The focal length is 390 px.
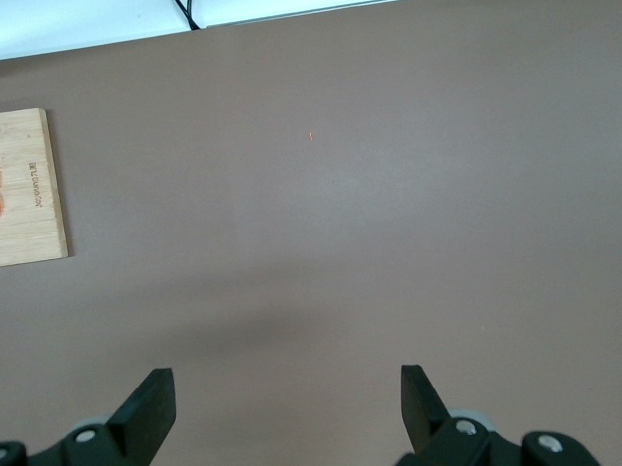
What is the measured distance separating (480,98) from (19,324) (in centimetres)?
82.6

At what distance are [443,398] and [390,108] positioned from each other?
474 mm

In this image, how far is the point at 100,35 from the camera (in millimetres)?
605

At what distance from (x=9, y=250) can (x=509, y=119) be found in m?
0.813

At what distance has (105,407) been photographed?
629mm

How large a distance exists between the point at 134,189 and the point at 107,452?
1.909 feet

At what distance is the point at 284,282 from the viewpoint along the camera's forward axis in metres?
0.617

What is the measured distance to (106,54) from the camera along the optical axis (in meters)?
0.609

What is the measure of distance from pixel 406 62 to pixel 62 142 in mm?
562

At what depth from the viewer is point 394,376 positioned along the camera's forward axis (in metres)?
0.620

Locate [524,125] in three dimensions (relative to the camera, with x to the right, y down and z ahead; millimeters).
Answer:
(338, -170, 601)

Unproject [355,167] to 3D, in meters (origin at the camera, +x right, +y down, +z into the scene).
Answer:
(0.071, -0.104, 0.608)

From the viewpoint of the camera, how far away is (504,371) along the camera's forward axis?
61.6 centimetres

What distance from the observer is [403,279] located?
61.4 centimetres

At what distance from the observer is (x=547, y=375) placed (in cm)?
61.5

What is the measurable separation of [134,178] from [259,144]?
0.207m

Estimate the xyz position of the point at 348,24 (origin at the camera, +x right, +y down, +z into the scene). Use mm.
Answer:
(59, -328, 600)

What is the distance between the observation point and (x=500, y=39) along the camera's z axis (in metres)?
0.597
